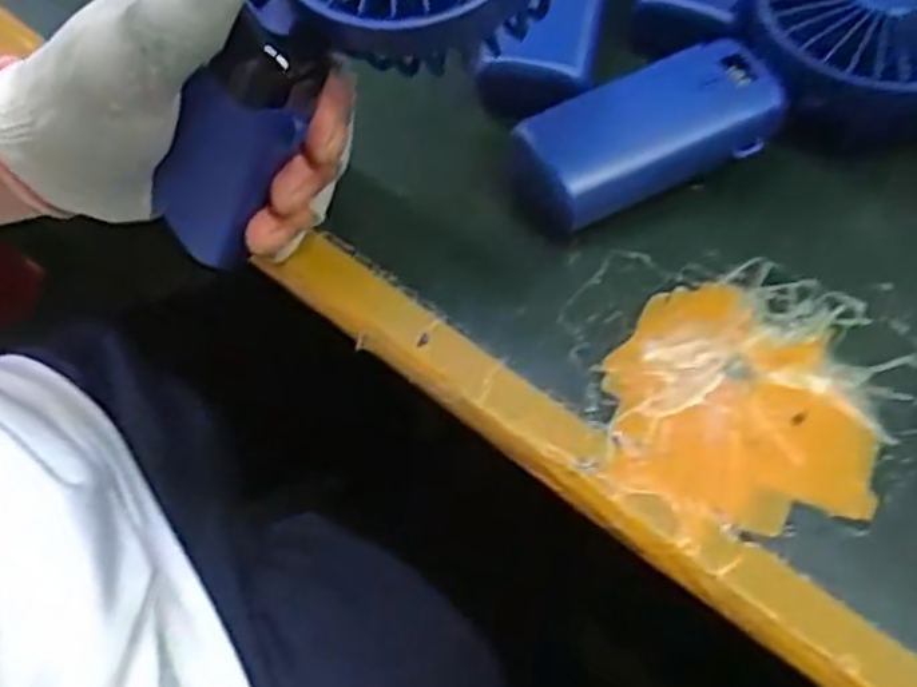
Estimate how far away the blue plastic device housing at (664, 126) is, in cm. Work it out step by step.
Opposite edges: (514, 194), (775, 76)
Real size ~ 10.3 cm
Apparent size = sqrt((775 - 514)**2 + (194 - 76)**2) = 286 px
Focal length ~ 840 px
Distance from the camera = focal length * real size / apparent size = 840 * 10.3 / 286 = 30.3 cm
